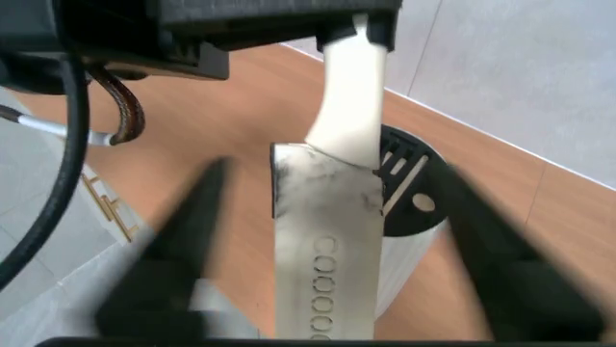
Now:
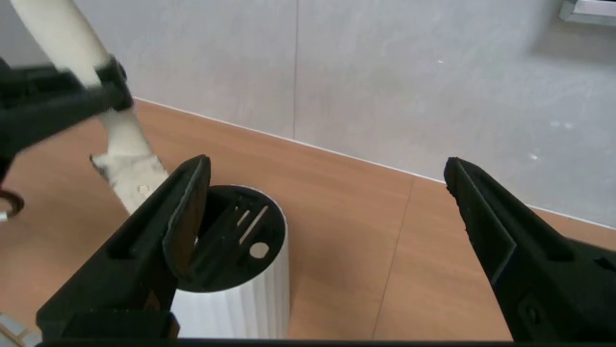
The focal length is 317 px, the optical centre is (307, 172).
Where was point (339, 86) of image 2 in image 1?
[486, 41]
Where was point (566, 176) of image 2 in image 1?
out of view
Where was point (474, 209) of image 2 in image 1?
on the gripper
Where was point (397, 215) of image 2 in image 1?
[525, 200]
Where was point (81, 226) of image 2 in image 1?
[194, 143]
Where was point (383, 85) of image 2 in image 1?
[548, 46]
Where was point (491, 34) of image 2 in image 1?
out of view
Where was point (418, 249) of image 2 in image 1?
[549, 243]
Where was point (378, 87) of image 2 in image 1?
[540, 48]
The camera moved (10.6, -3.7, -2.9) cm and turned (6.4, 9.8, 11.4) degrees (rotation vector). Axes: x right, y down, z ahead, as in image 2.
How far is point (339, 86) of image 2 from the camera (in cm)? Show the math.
In image 1: (486, 41)
Lens distortion: small
Corrected for the turn = (486, 41) rotated by (-6.4, -9.8, -11.4) degrees = (393, 64)
Parallax in x = 393 − 339 = 54 px
Pixels from centre = 393 − 307 = 86 px
Depth = (focal length × move right − pixels from centre × move ahead) ÷ parallax = (317 × 10.6 − 86 × (-2.9)) ÷ 54 = (3360.2 − (-249.4)) ÷ 54 = 3609.6 ÷ 54 = 66.8 cm
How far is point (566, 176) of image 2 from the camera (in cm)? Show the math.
In image 1: out of view, so can't triangulate
Estimated depth ≈ 56.9 cm
